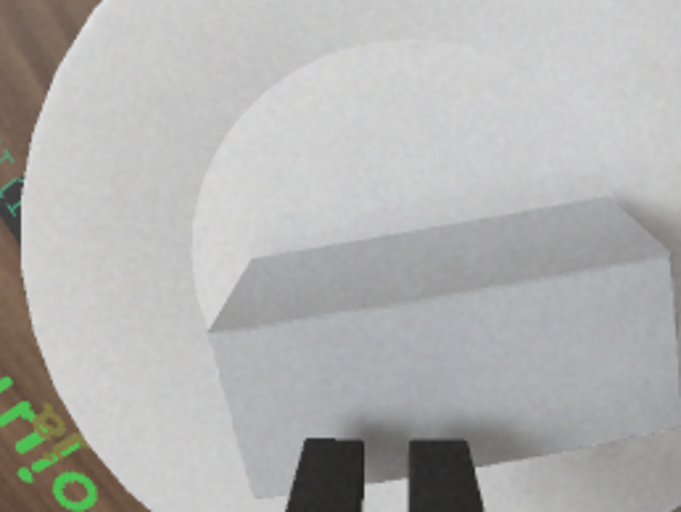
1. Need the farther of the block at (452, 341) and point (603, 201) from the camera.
Comparing point (603, 201) and the block at (452, 341), the more distant object is point (603, 201).
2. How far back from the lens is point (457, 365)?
The range from the camera to point (457, 365) is 14.8 cm.
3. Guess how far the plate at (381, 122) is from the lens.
Relative to the camera, the plate at (381, 122) sits at a depth of 18.7 cm.
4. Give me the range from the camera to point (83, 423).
Point (83, 423) lies at roughly 20.1 cm from the camera.
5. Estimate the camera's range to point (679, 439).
Along the camera's viewing axis, point (679, 439) is 19.4 cm out.
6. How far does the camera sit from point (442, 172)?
The camera sees point (442, 172) at a depth of 19.0 cm.
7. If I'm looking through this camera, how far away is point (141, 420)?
Relative to the camera, point (141, 420) sits at a depth of 20.2 cm.
